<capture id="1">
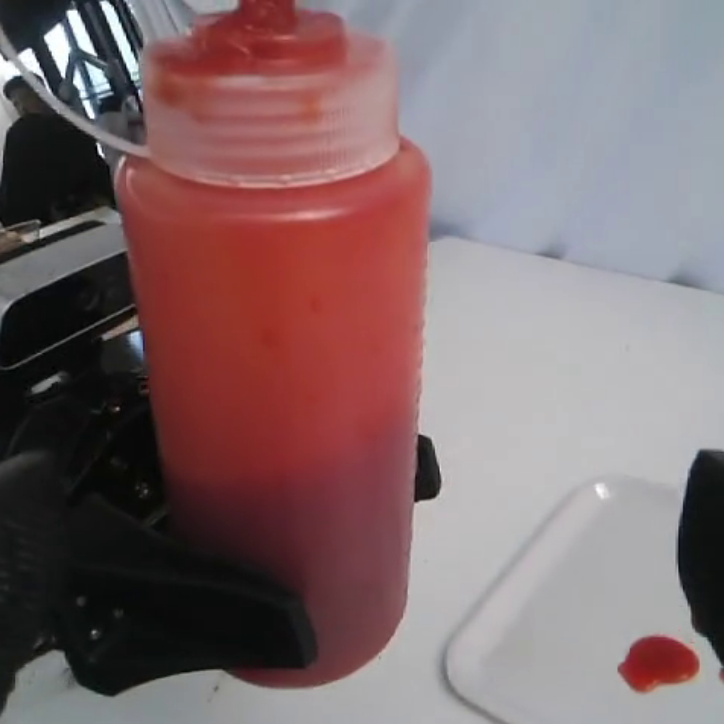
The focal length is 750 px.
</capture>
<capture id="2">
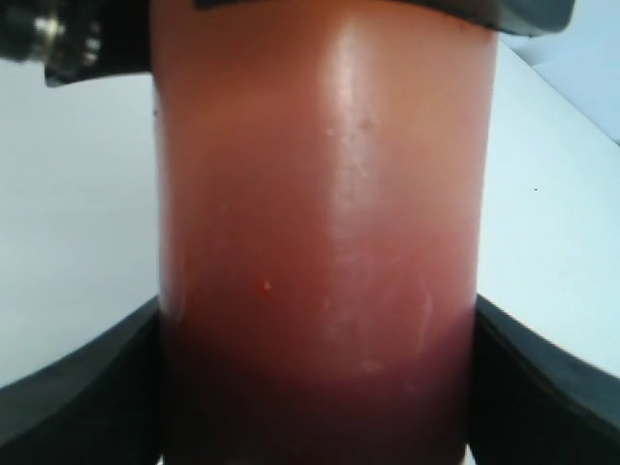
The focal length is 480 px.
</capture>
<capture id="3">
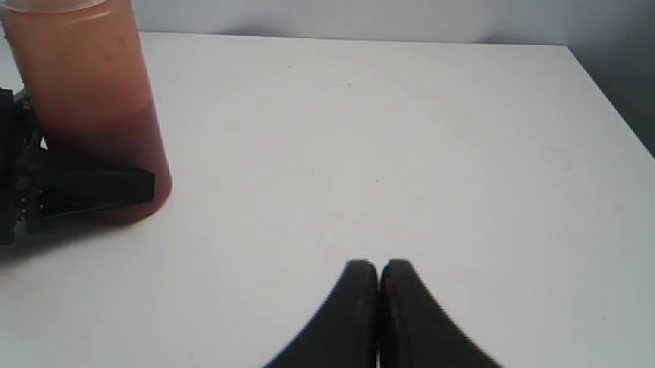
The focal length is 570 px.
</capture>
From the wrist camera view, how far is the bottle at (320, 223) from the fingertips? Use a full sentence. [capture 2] Distance from the claw tips to the bottle at (320, 223) is estimated at 5.8 cm.
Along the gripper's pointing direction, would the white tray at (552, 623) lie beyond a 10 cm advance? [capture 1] Yep.
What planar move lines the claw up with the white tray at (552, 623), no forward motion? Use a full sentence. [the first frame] Depth aside, aligning with the white tray at (552, 623) needs a move of 11.2 cm right and 23.7 cm down.
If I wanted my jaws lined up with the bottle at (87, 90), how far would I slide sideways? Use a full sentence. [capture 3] For the fingers to line up with the bottle at (87, 90), the hand should shift 17.7 cm left.
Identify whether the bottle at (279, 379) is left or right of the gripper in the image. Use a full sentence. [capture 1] The lateral correction needed for the bottle at (279, 379) is to the left.
